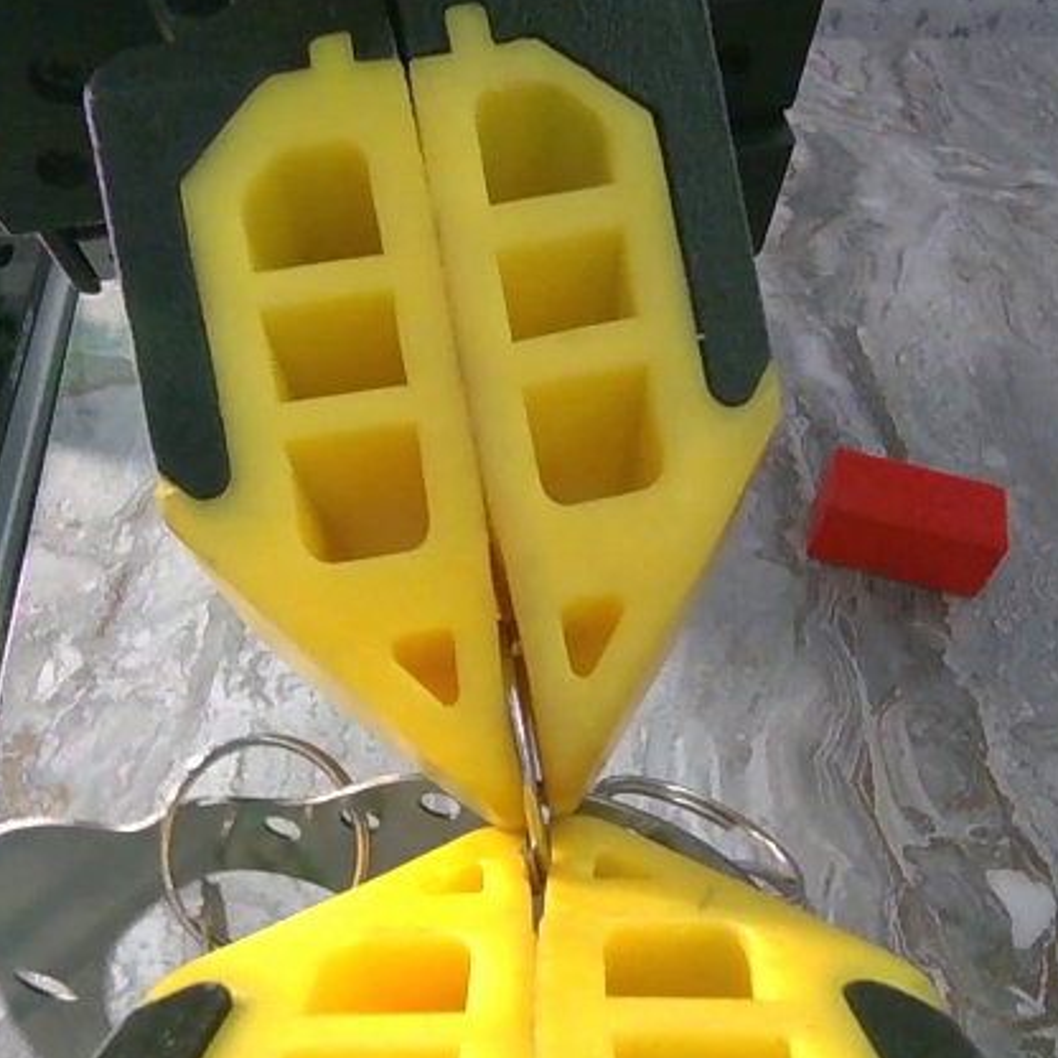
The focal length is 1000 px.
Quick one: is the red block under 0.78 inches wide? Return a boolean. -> False
